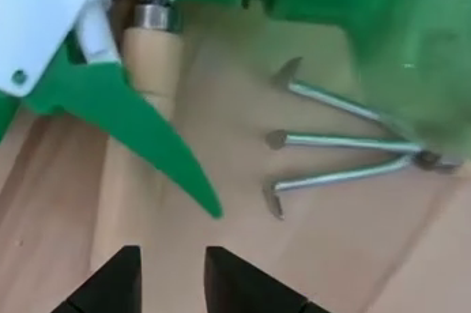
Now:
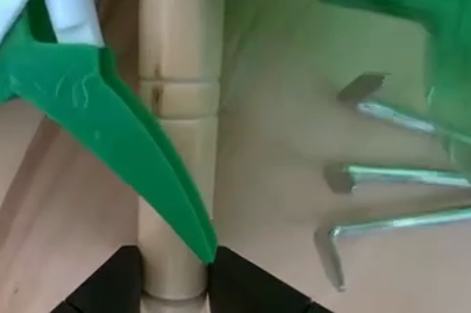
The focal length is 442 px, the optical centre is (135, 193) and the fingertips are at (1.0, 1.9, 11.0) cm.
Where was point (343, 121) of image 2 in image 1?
[277, 99]
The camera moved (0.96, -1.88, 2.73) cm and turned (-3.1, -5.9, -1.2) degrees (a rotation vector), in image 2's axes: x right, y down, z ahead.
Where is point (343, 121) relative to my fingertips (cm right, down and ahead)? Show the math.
In image 1: (277, 99)
Lens distortion: small
Corrected for the turn = (277, 99) rotated by (3.1, 5.9, 1.2) degrees = (334, 73)
Parallax in y = 73 - 121 = -48 px
Pixels from centre = 73 - 193 = -120 px
Depth = (focal length × move down - pixels from centre × move ahead) / parallax = (442 × (-1.88) - (-120) × 2.73) / (-48) = (-830.96 - (-327.6)) / (-48) = -503.36 / (-48) = 10.5 cm
Right of the camera = (x - centre x) × depth / focal length = (343 - 135) × 10.5 / 442 = 4.9 cm
Down from the camera = (y - centre y) × depth / focal length = (121 - 193) × 10.5 / 442 = -1.7 cm
From the fingertips = (right, down, depth) - fingertips = (4.9, -1.7, 10.5) - (1.0, 1.9, 11.0) = (3.9, -3.6, -0.5) cm
Between the fingers? no
